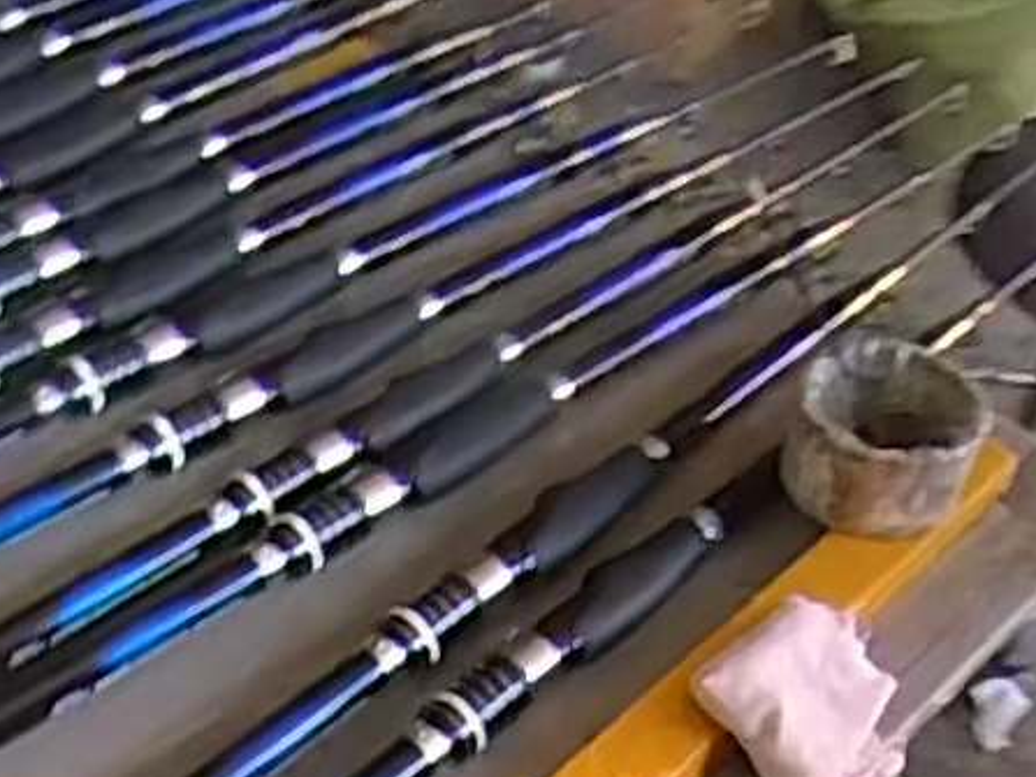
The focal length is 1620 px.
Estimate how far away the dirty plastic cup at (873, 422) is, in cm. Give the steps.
Endpoints: (784, 433), (990, 433)
True span ≈ 9.5 cm
Apparent span = 990 − 784 = 206 px
Depth = focal length × true span ÷ apparent span = 1620 × 9.5 ÷ 206 = 74.7 cm
